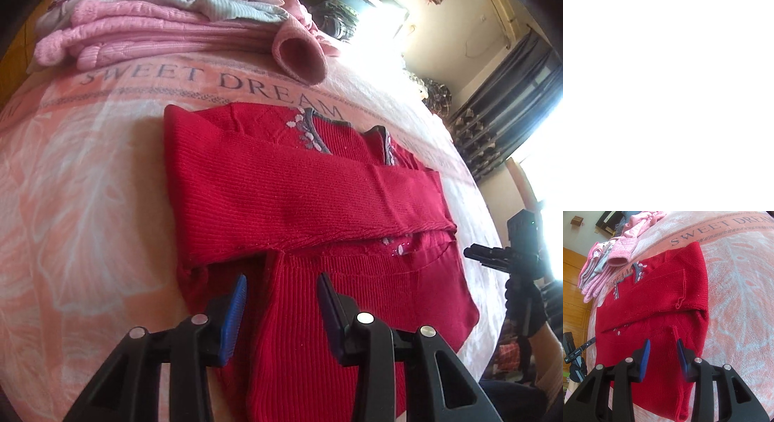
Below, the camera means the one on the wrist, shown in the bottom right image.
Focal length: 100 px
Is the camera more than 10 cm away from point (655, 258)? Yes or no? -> Yes.
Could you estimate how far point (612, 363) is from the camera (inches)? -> 9.1 in.
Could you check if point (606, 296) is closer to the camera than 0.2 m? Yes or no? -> No.
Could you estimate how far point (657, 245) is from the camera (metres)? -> 0.272 m.
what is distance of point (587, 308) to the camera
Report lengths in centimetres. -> 136.6 cm.
